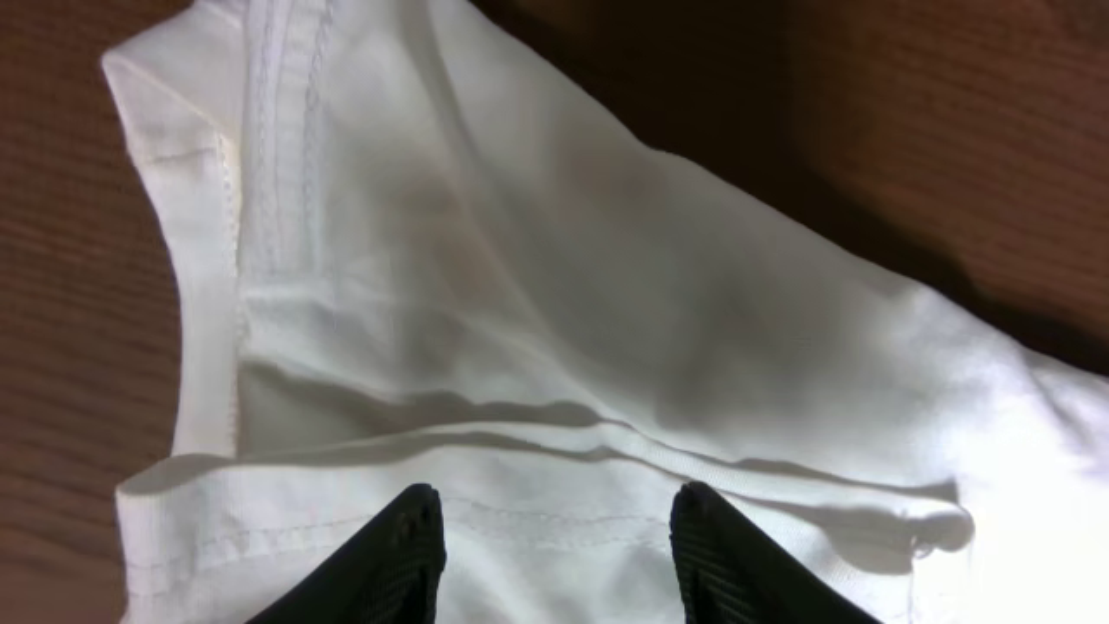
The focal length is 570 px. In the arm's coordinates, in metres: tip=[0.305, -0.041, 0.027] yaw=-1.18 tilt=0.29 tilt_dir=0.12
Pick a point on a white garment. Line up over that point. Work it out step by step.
White garment: at (513, 319)
Where the gripper would land: (543, 433)
Gap right in the picture ≈ -0.006 m
Gap up in the picture ≈ 0.026 m
Picture right, in the arm's axes = (cos(yaw), sin(yaw)) = (cos(-1.18), sin(-1.18)) = (0.381, -0.925)
Picture up, in the arm's axes = (-sin(yaw), cos(yaw)) = (0.925, 0.381)
Move = gap right × picture right + gap up × picture up = -0.006 × (0.381, -0.925) + 0.026 × (0.925, 0.381) = (0.022, 0.015) m
Goal = tip + move = (0.305, -0.041) + (0.022, 0.015) = (0.327, -0.026) m
Length of the move = √(0.022² + 0.015²) = 0.027 m
Lined up already (within 0.02 m)? 0.027 ≥ 0.02, so no
